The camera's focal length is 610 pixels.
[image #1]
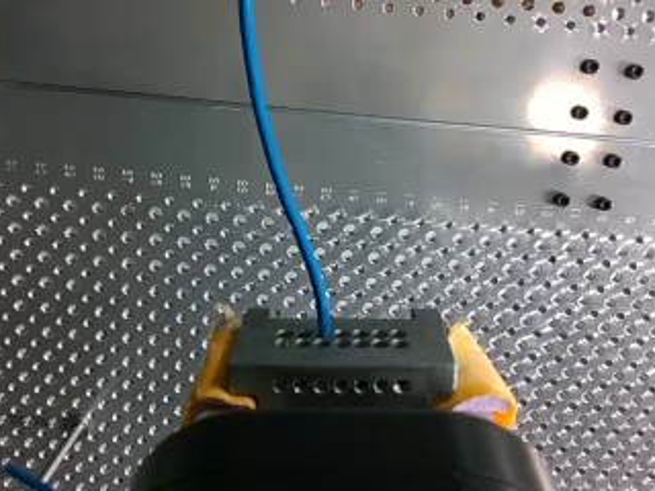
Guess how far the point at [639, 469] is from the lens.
~50.7 centimetres.

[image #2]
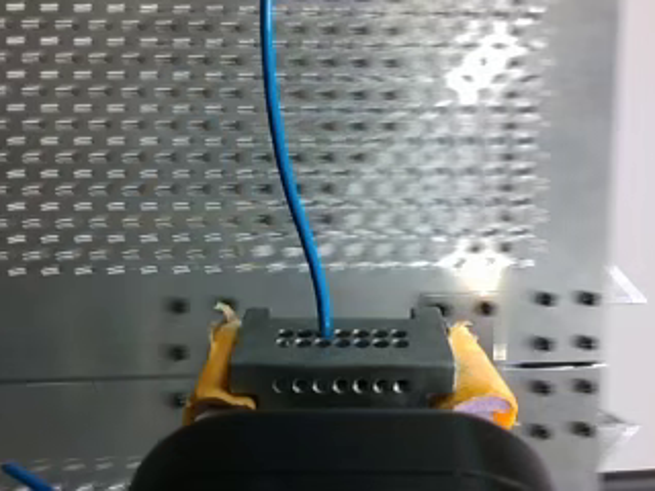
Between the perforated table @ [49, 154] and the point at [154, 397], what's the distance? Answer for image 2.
~16.5 centimetres.

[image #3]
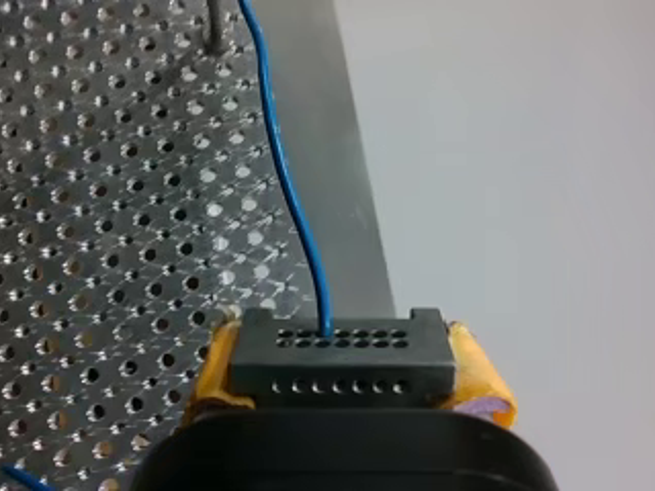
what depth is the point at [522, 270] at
~37.4 centimetres.

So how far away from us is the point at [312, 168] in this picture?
~35.9 centimetres.

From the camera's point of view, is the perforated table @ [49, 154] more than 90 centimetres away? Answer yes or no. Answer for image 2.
No.

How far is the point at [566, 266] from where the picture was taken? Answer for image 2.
~41.1 centimetres.

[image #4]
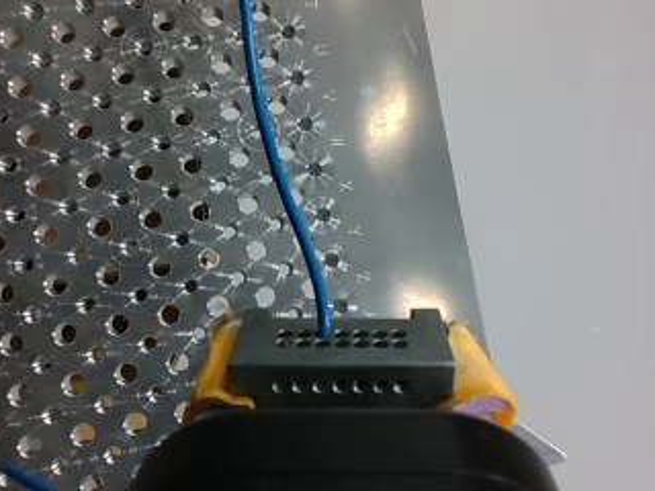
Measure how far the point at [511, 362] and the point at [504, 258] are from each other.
~4.8 centimetres.

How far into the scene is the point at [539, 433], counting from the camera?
~28.1 centimetres.

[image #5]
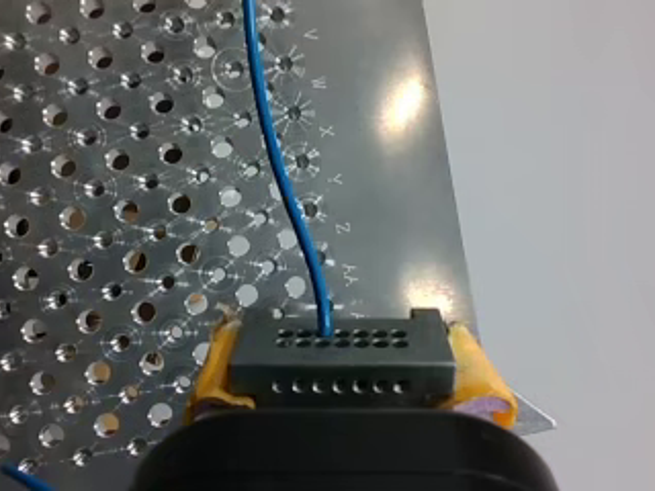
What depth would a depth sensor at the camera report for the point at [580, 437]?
~26.9 centimetres.

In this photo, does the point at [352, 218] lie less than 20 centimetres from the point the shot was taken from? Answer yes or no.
No.

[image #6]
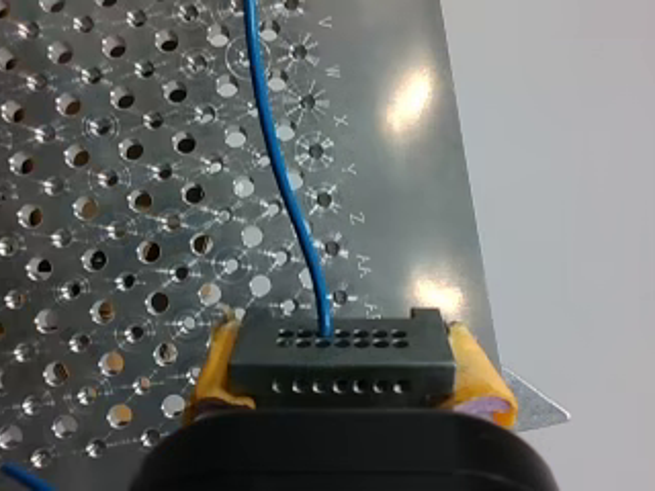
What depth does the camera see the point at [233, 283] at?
~24.1 centimetres.

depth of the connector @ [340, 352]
~10.3 centimetres.

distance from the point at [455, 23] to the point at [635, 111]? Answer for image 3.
~12.9 centimetres.

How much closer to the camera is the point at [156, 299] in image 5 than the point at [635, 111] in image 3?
15.9 centimetres.

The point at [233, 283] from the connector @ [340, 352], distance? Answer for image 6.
~14.3 centimetres.

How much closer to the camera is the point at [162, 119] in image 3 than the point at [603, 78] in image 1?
6.5 centimetres.

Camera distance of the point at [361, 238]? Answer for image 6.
~24.8 centimetres.

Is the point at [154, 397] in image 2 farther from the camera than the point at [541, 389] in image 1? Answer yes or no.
No.

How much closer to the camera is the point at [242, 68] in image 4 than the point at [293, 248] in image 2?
13.7 centimetres.

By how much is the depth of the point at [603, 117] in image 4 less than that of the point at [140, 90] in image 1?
12.5 centimetres.

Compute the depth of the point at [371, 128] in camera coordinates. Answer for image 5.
~25.4 centimetres.

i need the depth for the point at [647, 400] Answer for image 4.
~28.8 centimetres.

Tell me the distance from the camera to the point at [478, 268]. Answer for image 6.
~25.3 centimetres.

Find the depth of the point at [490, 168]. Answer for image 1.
~43.4 centimetres.

